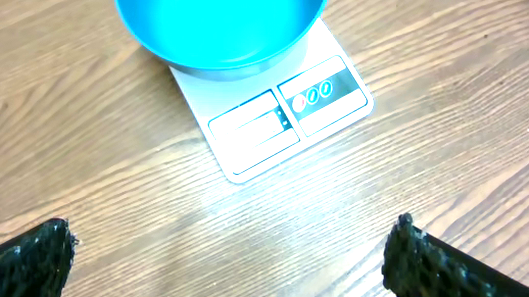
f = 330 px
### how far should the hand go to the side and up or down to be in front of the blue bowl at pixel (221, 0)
1.1 cm left / 3.6 cm up

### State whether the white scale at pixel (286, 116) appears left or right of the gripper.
right

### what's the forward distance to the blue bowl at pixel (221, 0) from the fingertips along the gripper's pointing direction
26.4 cm

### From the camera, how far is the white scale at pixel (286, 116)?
30.3 cm

